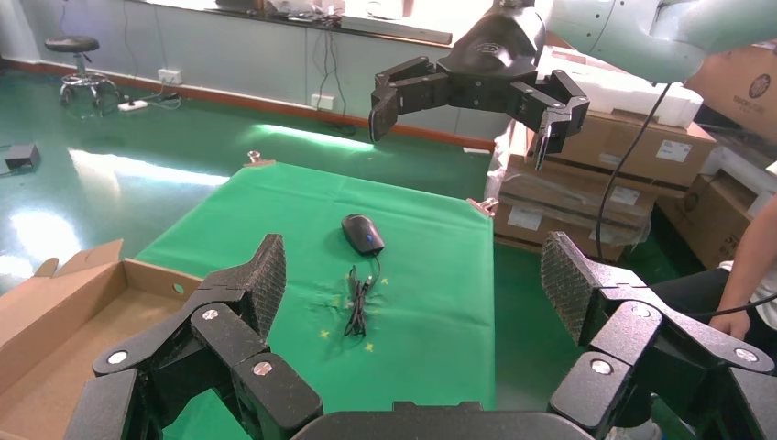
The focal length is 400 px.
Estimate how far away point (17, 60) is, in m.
3.606
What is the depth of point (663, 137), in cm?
159.8
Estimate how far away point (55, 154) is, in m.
2.542
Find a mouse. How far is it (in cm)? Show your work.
Pixel: (363, 234)
Opposite edges: (348, 242), (375, 227)
Size in the image = sqrt((375 - 348)^2 + (242 - 227)^2) = 31 px
Physical size: about 5.8 cm
Distance = focal length * physical size / size in the image = 400 * 5.8 / 31 = 74.8 cm
